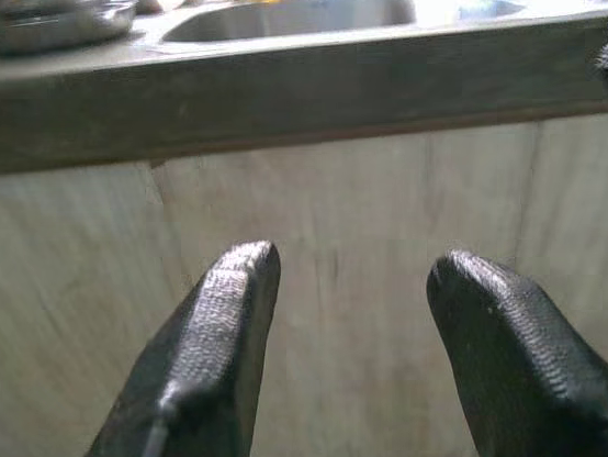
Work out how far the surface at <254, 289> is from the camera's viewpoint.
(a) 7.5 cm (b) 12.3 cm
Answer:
a
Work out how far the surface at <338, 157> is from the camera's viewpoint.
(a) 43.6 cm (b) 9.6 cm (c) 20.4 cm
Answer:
a
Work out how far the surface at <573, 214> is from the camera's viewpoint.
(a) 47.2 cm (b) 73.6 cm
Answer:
a
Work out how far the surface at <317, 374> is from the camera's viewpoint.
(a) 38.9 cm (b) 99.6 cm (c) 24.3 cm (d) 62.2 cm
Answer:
d
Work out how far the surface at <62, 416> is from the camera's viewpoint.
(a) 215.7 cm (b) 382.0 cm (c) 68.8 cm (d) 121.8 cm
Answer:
c
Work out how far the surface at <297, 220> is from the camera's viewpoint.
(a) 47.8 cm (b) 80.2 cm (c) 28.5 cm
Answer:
a
